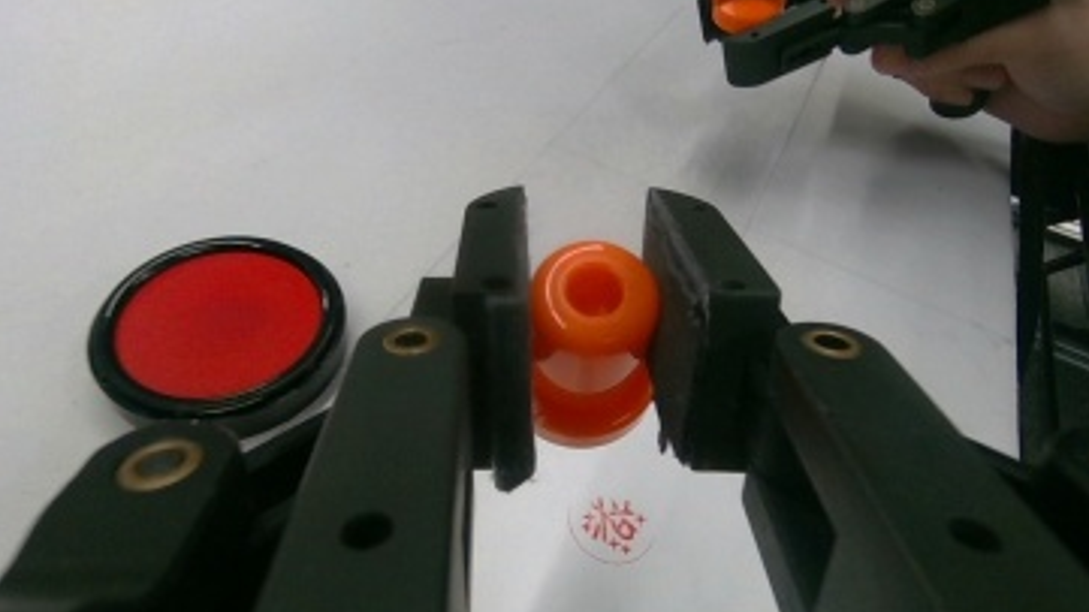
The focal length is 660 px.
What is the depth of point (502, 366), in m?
0.081
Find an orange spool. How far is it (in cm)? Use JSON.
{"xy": [595, 296], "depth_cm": 10.3}
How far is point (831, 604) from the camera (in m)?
0.062
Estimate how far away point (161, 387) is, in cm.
17.2
